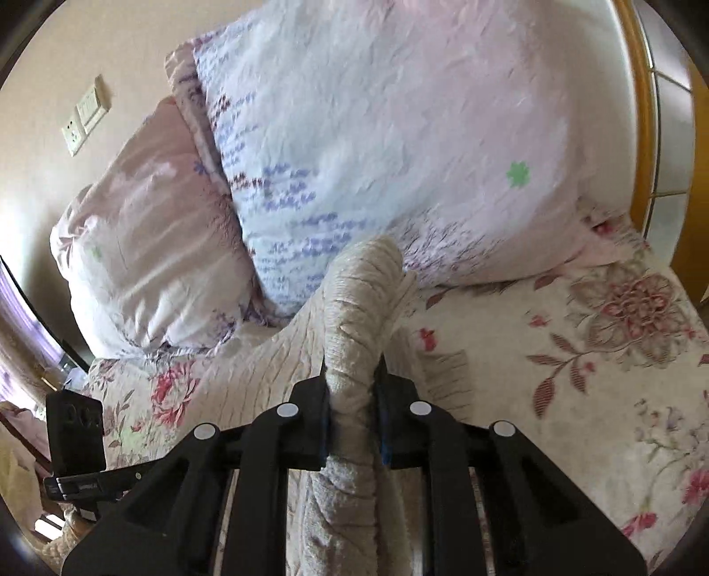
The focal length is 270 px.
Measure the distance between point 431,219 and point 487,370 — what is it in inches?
5.64

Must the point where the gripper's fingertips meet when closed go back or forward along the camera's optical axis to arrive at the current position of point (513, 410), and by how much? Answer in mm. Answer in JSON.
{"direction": "forward", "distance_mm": 47}

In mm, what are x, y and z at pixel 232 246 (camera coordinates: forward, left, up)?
(309, 147, 52)

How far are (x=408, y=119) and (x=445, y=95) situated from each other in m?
0.038

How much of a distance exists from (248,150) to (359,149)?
0.367 ft

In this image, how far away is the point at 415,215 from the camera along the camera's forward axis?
0.227 meters

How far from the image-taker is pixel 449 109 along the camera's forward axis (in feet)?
0.559

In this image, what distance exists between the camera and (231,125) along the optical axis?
221 millimetres

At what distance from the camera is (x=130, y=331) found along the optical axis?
31.8 cm

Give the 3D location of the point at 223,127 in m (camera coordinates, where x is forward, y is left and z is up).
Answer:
(0.227, 0.136, 0.170)

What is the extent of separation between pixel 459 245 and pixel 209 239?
27.6 centimetres

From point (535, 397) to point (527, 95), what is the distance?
253 millimetres

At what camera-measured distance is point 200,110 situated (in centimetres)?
23.1

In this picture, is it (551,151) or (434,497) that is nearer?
(434,497)

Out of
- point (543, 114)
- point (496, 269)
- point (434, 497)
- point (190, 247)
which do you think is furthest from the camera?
point (190, 247)

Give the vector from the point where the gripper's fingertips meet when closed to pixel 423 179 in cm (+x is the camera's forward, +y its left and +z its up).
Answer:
(7.7, -5.7, 12.6)

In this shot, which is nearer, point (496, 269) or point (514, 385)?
point (514, 385)

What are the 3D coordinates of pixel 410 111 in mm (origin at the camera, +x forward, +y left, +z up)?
(178, -45, 140)

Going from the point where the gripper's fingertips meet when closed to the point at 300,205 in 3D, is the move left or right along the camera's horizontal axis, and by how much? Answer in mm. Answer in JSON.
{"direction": "left", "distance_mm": 50}

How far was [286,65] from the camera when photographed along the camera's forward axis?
0.571ft

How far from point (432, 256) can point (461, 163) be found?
3.68 inches

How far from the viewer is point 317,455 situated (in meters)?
0.065

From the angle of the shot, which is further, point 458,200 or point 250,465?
point 458,200

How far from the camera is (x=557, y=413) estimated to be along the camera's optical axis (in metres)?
0.156

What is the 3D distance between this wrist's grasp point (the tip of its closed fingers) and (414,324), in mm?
162

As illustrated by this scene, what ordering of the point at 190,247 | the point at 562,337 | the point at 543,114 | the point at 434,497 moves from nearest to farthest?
the point at 434,497 < the point at 543,114 < the point at 562,337 < the point at 190,247

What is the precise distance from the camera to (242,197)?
0.869ft
